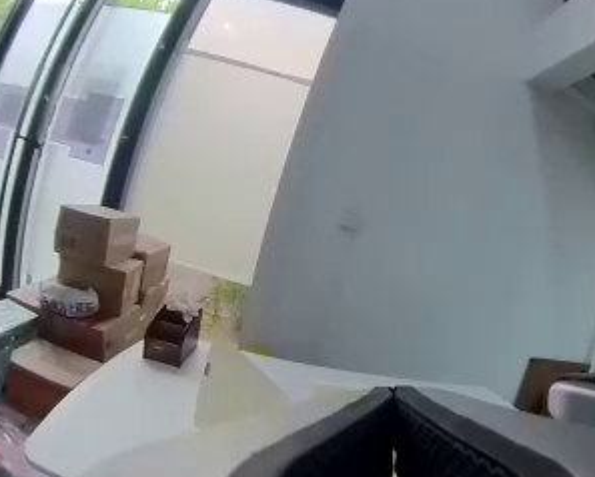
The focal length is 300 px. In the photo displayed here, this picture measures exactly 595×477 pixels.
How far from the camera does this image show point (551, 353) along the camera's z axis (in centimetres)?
139.8

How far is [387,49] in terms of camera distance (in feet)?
4.531

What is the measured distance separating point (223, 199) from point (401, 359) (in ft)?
4.347

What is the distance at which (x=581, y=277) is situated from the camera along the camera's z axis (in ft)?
4.497

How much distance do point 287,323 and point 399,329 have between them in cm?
56.0

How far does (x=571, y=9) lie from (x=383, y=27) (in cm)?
111.2

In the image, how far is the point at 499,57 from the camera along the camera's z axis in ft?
4.411

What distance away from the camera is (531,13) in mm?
1311

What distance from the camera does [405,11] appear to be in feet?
4.480

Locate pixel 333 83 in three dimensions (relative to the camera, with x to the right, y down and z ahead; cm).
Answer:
(14.6, -76.5, 140.0)

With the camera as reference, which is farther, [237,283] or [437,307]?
[237,283]

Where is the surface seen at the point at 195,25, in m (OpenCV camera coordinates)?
(-0.719, -1.329, 1.753)

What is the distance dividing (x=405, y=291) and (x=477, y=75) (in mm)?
1283

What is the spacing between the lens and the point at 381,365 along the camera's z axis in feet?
4.723

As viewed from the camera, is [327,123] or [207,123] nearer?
[327,123]

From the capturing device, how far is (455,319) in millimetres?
1415

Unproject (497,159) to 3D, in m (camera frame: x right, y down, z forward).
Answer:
(1.065, -0.449, 1.372)

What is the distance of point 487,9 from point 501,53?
1.049 ft

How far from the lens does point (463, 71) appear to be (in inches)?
53.64

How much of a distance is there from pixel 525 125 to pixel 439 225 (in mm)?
842

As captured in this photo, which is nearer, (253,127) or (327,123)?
(327,123)
